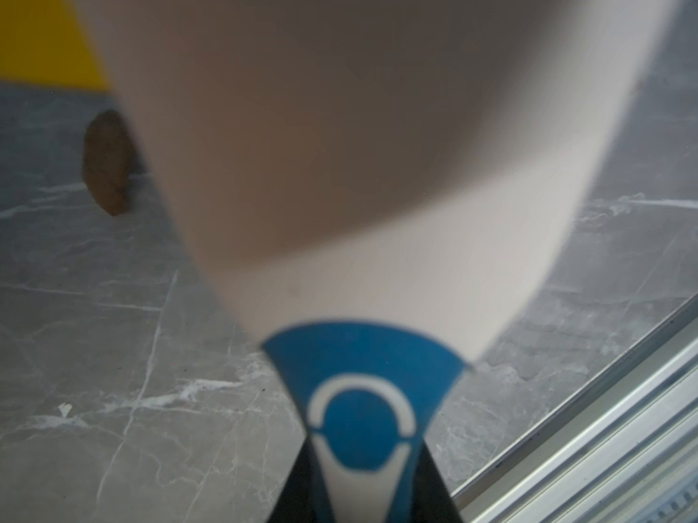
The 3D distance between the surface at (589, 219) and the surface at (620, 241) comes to 24 mm.
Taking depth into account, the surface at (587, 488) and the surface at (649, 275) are 143 mm apart.
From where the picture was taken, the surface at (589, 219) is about 157 mm away.
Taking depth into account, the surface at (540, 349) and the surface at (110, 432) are 234 mm apart.
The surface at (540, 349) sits 177 mm from the camera.
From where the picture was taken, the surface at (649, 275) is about 169 mm away.
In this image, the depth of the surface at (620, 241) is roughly 162 mm.
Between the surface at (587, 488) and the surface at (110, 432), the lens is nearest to the surface at (110, 432).
